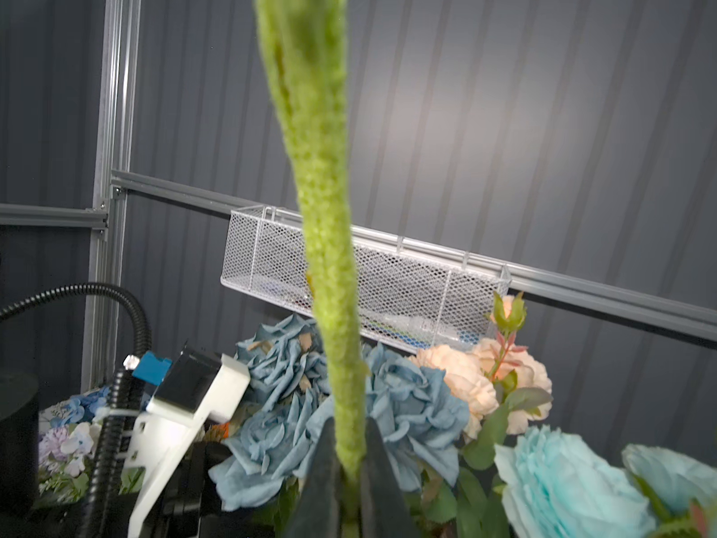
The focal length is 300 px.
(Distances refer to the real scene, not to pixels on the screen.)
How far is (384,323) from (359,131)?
294mm

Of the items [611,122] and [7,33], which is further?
[7,33]

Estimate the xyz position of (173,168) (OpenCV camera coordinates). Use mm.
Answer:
(-394, -200, 627)

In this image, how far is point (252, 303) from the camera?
59.7 centimetres

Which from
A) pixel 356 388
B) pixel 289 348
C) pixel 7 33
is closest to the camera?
pixel 356 388

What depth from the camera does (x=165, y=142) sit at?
629mm

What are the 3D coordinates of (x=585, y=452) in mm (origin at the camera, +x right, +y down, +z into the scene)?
(122, 92, 168)

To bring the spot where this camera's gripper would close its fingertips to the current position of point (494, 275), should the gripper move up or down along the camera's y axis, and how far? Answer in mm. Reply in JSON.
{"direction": "up", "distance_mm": 41}

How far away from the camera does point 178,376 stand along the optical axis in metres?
0.170

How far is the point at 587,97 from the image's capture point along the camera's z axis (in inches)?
15.37

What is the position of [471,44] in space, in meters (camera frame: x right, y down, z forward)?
(0.159, -0.299, 0.425)

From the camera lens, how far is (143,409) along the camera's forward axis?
0.181 meters

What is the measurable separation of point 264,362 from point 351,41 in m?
0.487

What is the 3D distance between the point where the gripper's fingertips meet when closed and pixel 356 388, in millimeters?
41

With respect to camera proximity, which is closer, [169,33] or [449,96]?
[449,96]

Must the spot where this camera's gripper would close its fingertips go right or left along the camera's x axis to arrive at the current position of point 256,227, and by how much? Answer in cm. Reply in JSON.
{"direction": "left", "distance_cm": 14.2}

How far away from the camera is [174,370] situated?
17.0 cm

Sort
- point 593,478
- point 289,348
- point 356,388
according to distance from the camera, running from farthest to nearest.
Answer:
point 289,348, point 593,478, point 356,388

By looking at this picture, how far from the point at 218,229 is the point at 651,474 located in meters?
0.648

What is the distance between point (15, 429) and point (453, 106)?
0.517 m

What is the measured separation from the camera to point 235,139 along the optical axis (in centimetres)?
57.0

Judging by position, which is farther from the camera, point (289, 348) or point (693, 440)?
point (693, 440)

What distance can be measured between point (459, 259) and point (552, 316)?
0.481ft

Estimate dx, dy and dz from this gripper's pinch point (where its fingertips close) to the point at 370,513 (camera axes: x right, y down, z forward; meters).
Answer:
(0.006, -0.004, -0.035)

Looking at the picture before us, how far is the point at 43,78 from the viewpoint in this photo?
1.741 feet

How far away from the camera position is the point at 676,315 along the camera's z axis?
1.219 feet

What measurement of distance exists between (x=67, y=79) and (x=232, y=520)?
78.8 centimetres
